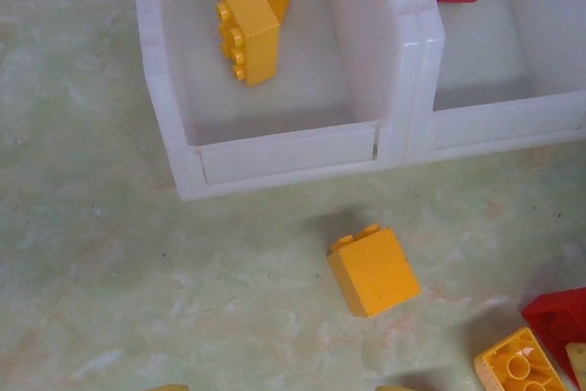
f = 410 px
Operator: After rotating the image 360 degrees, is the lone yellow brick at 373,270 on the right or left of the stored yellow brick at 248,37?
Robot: right
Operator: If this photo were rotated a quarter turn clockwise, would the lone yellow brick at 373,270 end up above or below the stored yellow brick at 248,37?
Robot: below
